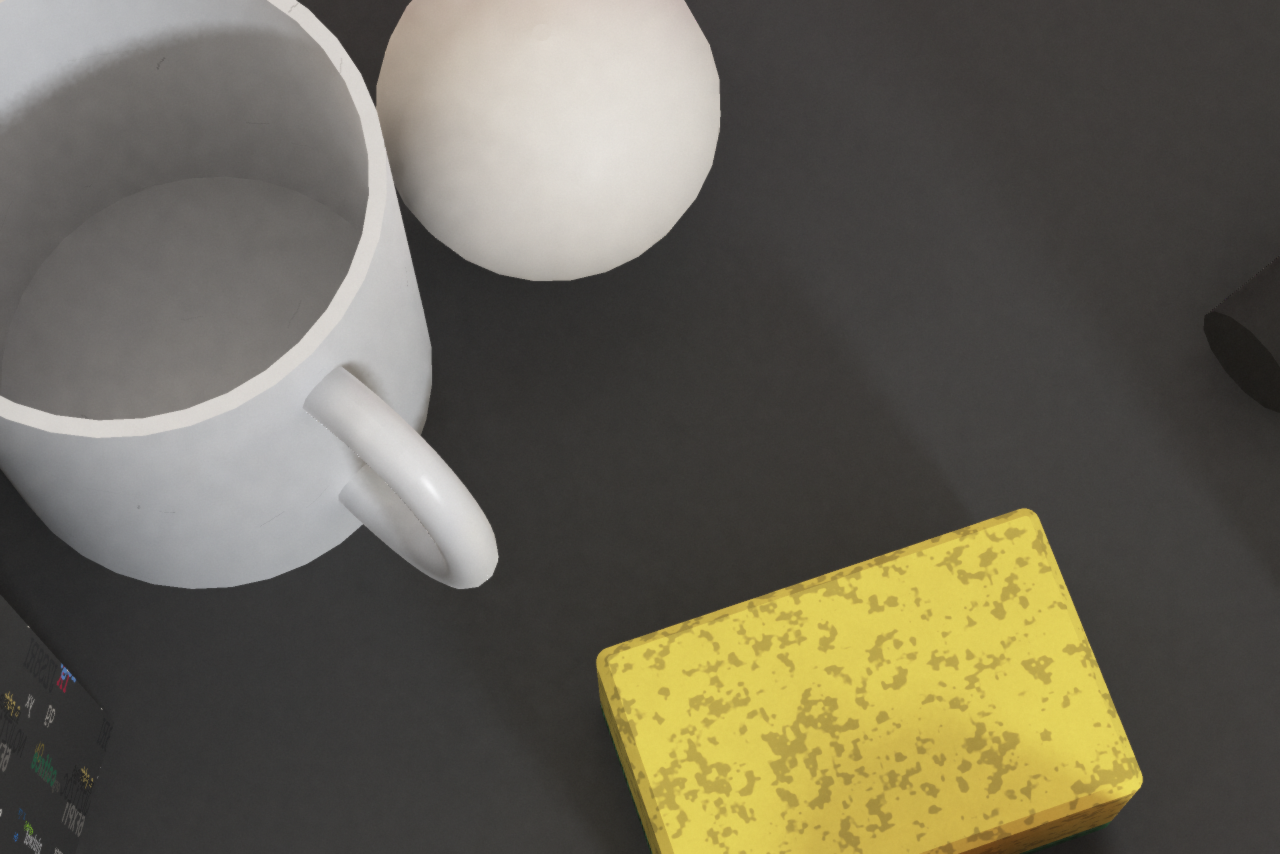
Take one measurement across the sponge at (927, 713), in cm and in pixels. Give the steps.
Physical size ~ 8.6 cm
Edge pixels: (637, 811), (1094, 658)
Size in pixels = sqrt((1094 - 637)**2 + (811 - 658)**2) = 482 px
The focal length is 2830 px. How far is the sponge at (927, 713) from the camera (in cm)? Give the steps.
Depth = focal length * physical size / size in pixels = 2830 * 8.6 / 482 = 50.5 cm
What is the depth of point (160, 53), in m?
0.52
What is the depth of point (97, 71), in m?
0.52
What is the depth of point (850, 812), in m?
0.50
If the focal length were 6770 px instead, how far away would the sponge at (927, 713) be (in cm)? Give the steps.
Depth = focal length * physical size / size in pixels = 6770 * 8.6 / 482 = 120.8 cm
